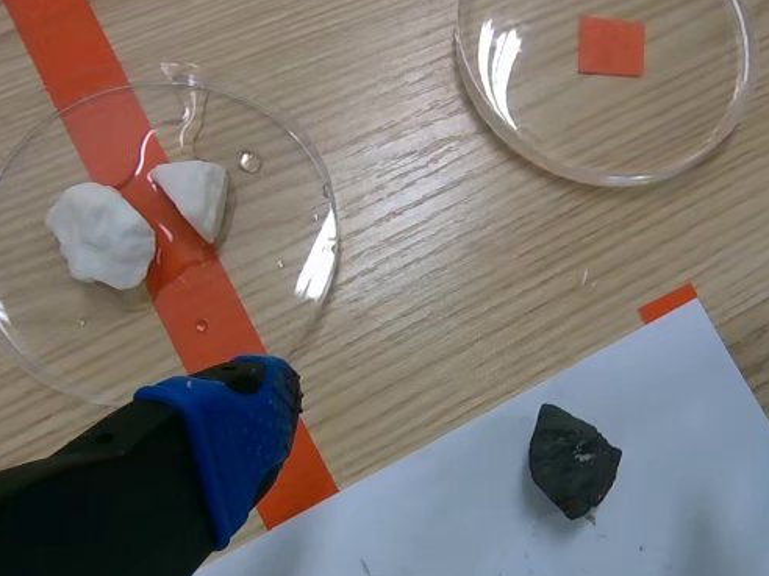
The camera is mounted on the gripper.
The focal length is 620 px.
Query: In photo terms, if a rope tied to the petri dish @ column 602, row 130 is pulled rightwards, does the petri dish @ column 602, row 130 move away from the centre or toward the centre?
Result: Away from the centre.
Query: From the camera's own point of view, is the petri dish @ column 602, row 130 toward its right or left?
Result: Right.
